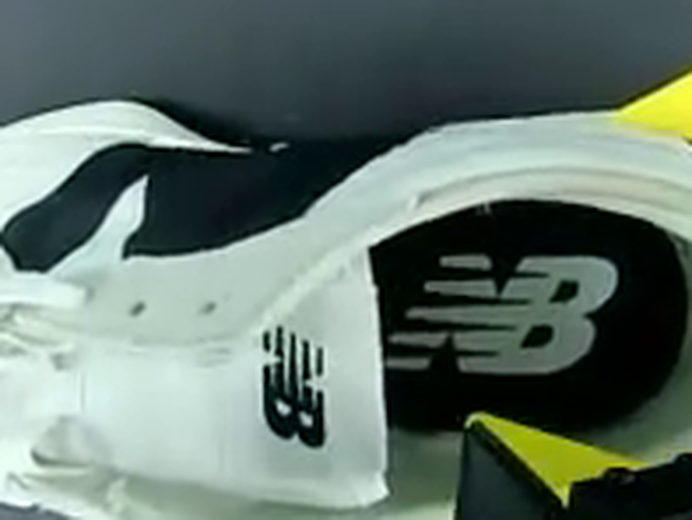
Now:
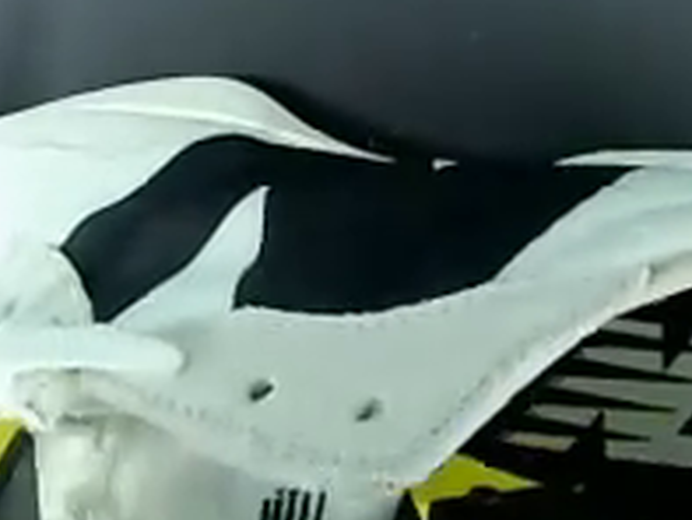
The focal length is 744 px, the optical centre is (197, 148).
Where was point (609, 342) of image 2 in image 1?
[447, 277]
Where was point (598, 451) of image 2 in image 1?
[453, 367]
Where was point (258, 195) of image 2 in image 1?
[140, 182]
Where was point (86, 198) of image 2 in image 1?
[14, 200]
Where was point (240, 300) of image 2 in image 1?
[126, 253]
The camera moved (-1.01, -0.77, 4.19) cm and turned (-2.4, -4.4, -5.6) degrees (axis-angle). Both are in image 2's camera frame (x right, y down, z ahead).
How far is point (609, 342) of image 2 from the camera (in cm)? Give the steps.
In image 1: (447, 277)
Lens distortion: too large to triangulate
Depth by eye ≈ 12.7 cm
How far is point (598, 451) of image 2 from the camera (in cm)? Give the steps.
In image 1: (453, 367)
Lens distortion: too large to triangulate
Depth by eye ≈ 12.6 cm
